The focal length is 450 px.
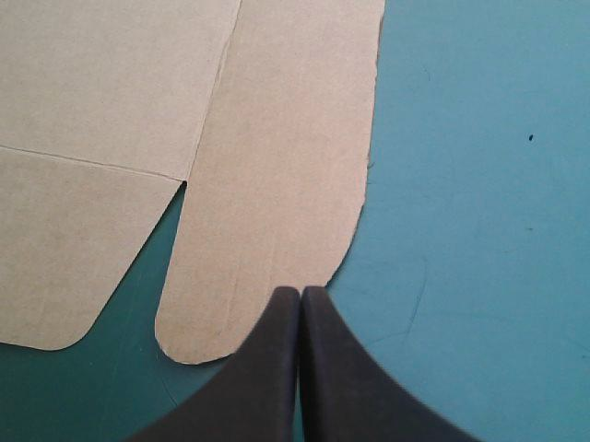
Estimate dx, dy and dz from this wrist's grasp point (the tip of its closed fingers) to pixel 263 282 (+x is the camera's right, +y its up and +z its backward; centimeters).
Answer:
(-1.7, -0.9, -10.6)

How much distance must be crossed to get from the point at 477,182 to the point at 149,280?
0.180 metres

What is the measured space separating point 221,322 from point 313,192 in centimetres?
8.2

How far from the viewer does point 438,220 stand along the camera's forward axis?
9.40 inches

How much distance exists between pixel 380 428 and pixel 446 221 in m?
0.190

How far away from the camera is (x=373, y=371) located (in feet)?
0.262

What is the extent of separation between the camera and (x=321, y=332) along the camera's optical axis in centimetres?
9.3

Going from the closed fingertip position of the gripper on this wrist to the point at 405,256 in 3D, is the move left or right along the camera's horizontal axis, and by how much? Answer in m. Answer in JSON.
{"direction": "right", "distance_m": 0.055}

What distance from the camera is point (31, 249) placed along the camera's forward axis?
9.33 inches

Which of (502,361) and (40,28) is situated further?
(40,28)

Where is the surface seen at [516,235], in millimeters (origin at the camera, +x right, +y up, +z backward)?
(114, -18, -235)

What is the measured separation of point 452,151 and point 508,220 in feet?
0.156

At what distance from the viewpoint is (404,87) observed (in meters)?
0.274

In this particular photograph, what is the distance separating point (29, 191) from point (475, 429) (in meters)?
0.252

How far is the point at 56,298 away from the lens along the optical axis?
0.743 ft

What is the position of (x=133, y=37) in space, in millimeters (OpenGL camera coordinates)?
(-102, 103, -291)

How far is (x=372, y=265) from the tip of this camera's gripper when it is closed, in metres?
0.115

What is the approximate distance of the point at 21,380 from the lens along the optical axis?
215 millimetres

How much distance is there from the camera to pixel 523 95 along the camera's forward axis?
27.0cm

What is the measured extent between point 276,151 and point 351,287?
0.283 ft

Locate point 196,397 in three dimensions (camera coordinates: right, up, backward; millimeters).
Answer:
(-15, -30, -70)

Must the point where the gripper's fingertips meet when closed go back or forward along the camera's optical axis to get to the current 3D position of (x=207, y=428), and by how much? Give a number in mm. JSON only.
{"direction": "back", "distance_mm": 62}

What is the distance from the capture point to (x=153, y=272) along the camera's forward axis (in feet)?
0.767
